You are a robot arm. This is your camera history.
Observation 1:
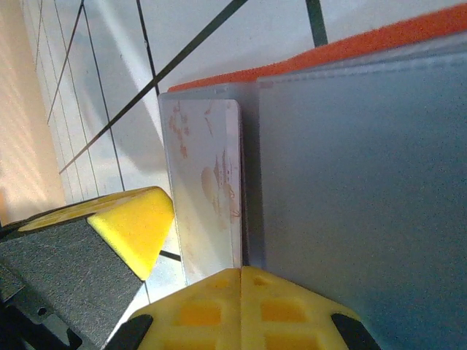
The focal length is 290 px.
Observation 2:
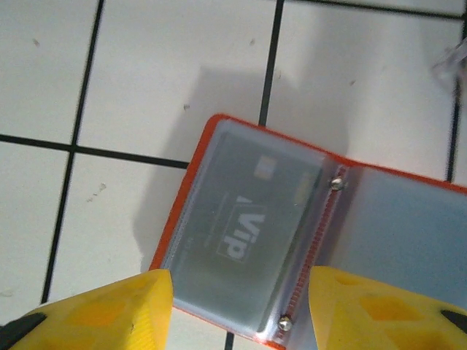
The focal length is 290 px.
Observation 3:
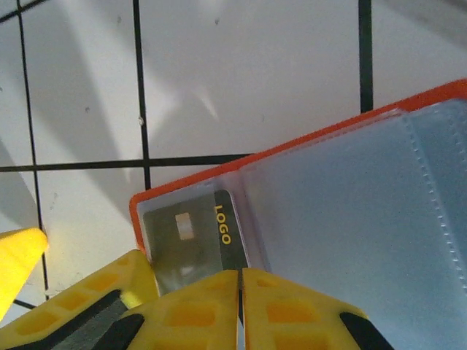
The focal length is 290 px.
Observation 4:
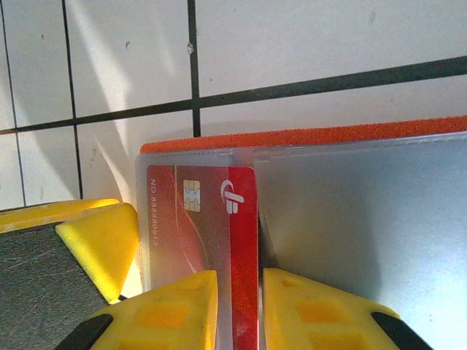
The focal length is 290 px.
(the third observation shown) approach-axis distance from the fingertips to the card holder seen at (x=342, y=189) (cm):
1.6
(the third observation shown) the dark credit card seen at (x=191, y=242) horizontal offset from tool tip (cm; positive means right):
-2.0
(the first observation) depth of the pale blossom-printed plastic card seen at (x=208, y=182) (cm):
10.8
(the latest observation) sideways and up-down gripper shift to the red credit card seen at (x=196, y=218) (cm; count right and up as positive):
-1.5, 1.4
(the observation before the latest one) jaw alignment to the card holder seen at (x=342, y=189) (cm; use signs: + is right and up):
3.4, 2.6
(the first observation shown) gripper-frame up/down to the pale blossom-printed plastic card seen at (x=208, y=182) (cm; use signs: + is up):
2.2
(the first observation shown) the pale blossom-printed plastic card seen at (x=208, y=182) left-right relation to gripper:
left
